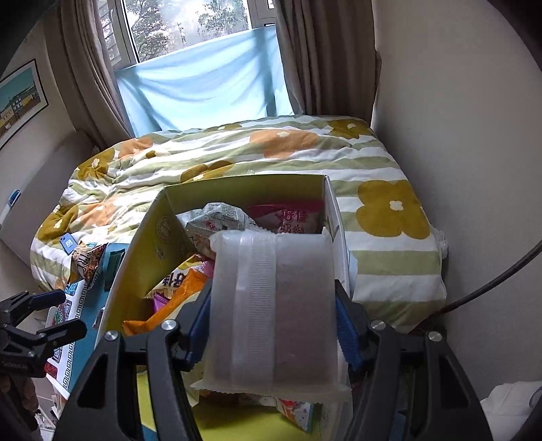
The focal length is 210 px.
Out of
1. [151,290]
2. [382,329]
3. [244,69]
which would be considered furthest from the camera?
[244,69]

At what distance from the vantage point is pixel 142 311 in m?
0.217

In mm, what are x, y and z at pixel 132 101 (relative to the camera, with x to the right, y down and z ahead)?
(-1045, -972, 1068)

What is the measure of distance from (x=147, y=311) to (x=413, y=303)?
0.557 metres

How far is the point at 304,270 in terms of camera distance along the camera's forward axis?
93 millimetres

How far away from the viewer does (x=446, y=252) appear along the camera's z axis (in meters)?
0.528

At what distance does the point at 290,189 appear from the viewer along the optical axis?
0.273 meters

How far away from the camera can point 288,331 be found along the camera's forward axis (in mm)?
81

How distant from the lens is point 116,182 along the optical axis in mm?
919

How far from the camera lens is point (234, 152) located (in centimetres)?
82.2

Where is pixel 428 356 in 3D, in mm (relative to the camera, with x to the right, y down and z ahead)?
(58, 46, 50)

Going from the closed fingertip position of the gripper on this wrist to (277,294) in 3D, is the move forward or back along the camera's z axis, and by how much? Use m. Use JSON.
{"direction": "back", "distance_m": 0.041}

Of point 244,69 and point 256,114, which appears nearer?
point 244,69

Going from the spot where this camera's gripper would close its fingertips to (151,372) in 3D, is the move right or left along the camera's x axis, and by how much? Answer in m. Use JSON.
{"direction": "left", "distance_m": 0.041}

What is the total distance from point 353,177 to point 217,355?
715 mm

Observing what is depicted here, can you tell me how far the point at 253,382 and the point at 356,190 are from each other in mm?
663

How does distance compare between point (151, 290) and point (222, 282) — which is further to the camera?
point (151, 290)

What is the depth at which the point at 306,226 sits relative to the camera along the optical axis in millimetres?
266

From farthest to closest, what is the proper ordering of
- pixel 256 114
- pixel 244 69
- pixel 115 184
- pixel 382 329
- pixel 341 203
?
pixel 256 114 > pixel 244 69 > pixel 115 184 > pixel 341 203 > pixel 382 329

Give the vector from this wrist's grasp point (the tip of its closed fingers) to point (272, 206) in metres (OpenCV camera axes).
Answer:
(0.000, -0.068, 0.139)

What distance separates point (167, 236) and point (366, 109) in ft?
4.224

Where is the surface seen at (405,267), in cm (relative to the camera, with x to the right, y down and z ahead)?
(34.3, 9.4, 45.0)

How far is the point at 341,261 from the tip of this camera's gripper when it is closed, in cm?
8.0

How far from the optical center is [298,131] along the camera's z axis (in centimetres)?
83.0

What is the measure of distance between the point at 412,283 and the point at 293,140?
2.268 feet

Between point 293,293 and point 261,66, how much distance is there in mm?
1398

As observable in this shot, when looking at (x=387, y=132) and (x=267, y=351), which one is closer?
(x=267, y=351)
